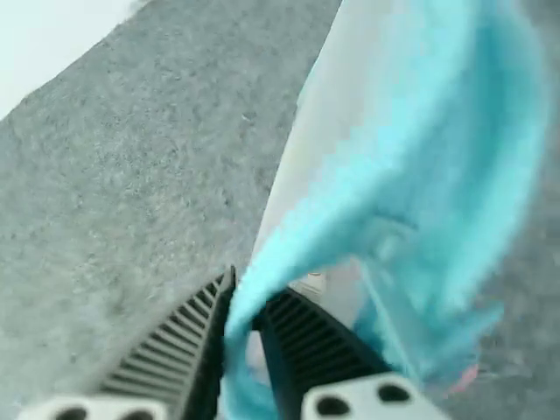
1. Need depth of the point at (59, 184) from the camera.
314 mm
2. Estimate the real-world distance between the point at (60, 213) and the point at (187, 125).
124 mm
3. does the camera sit more than 200 mm from the point at (276, 150)
Reply YES or NO.
YES
4. I want to know how far the point at (101, 115) is from the camera.
312 mm
5. Does the camera see the point at (40, 389) at a greater distance than the point at (94, 64)? Reply YES or NO.
NO
6. Say the depth of the point at (187, 125).
281 mm
